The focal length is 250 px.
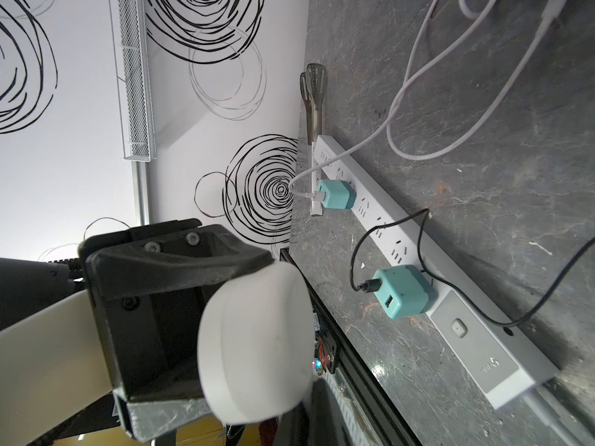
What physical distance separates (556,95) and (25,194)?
908 millimetres

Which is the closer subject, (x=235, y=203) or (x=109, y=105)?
(x=109, y=105)

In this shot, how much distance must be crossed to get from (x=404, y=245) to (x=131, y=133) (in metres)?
0.637

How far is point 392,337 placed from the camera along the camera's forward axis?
13.54 inches

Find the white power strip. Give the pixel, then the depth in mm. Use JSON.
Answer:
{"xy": [465, 328], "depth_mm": 212}

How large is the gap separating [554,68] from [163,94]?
2.292ft

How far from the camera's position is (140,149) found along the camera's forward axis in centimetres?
61.9

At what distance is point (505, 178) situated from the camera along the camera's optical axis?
8.53 inches

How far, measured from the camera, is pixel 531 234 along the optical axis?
199 mm

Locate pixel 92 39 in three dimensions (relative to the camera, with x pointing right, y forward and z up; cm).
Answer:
(-42.3, 53.8, 35.5)

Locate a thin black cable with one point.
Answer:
(544, 298)

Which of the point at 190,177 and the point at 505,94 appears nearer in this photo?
the point at 505,94

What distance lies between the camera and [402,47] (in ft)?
1.046

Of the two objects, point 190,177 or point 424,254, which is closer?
point 424,254

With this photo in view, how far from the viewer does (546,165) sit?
0.619ft

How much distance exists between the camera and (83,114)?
1.883 ft

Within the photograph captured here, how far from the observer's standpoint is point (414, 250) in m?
0.274

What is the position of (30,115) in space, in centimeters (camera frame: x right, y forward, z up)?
(-55.7, 55.5, 21.1)

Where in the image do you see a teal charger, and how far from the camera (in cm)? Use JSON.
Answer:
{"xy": [403, 294], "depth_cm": 24.8}

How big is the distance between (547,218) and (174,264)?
26.9 cm
